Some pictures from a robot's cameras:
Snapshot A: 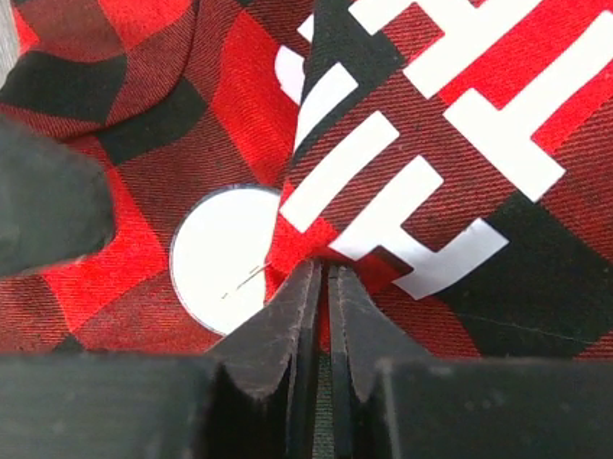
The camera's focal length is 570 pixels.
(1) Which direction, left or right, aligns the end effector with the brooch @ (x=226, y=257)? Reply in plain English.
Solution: Relative to my fingers, the brooch @ (x=226, y=257) is on my left.
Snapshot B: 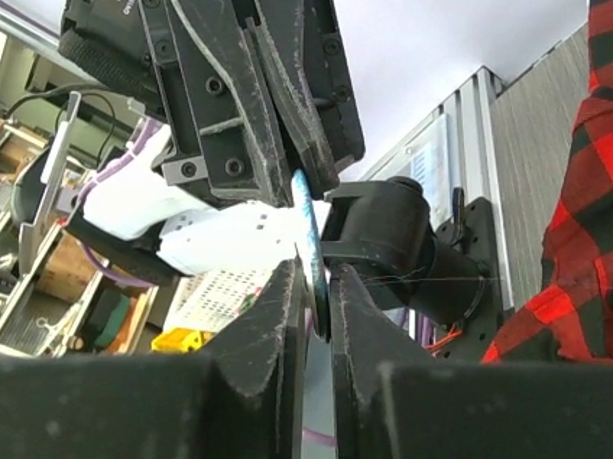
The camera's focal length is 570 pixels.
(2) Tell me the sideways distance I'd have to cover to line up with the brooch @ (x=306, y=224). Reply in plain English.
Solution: The sideways correction needed to align the end effector with the brooch @ (x=306, y=224) is 0.3 centimeters to the left.
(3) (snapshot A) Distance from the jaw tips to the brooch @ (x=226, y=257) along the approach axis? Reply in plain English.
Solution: Looking down the gripper's axis, the fingertips are behind the brooch @ (x=226, y=257) by 0.8 centimeters.
